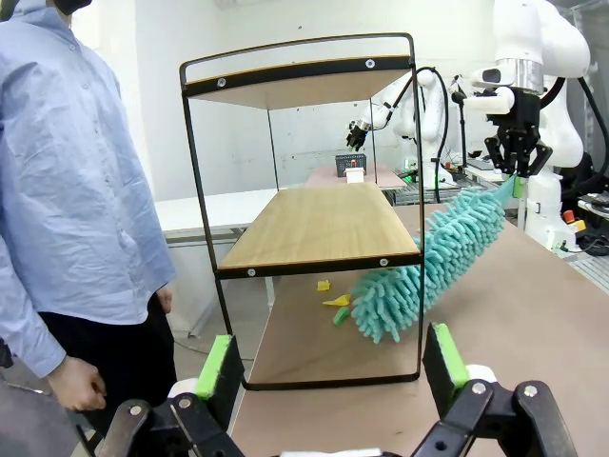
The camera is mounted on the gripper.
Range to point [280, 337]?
about 48.9 cm
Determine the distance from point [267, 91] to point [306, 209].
about 21.8 cm
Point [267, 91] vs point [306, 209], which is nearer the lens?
point [267, 91]
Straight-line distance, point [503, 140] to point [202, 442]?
about 55.8 cm
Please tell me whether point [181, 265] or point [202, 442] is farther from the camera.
point [181, 265]
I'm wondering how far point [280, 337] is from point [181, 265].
about 158.5 cm
